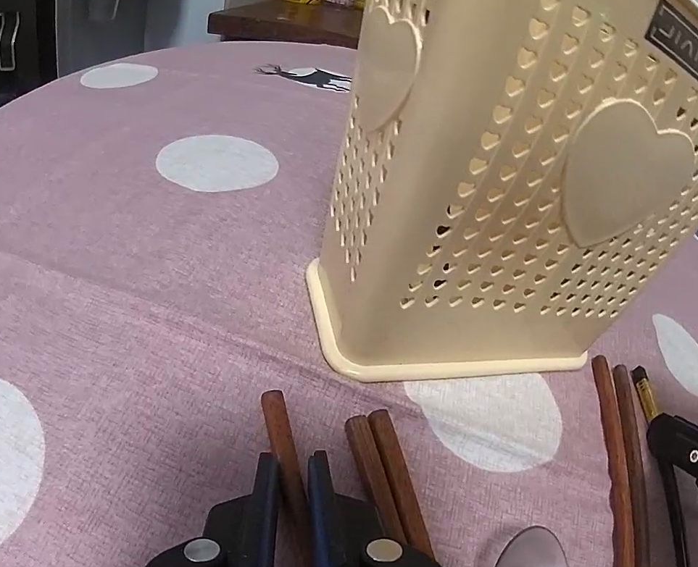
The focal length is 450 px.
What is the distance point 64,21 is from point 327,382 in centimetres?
67.7

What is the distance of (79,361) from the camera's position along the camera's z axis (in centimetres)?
13.1

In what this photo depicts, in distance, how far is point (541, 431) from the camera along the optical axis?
15.8cm

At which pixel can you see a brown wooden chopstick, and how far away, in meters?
(278,424), 0.131 meters

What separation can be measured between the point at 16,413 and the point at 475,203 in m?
0.15

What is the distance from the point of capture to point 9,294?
0.14 meters

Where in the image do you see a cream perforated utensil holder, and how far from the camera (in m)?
(523, 171), 0.101 m

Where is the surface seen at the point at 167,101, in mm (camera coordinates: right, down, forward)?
(-130, -142, 296)

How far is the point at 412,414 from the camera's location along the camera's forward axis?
0.15 meters

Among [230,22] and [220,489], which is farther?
[230,22]

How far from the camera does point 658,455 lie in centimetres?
15.9

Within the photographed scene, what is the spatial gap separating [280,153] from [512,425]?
0.651 feet

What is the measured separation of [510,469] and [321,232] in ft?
0.44

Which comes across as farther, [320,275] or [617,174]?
[320,275]

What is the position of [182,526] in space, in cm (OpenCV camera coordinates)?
(-4.5, 6.6, 10.2)

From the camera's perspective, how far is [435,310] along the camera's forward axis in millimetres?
139

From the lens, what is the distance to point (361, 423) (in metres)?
0.14

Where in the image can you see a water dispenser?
(1, 12)

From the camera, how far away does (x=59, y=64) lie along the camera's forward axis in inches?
20.32

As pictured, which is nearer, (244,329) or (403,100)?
(403,100)
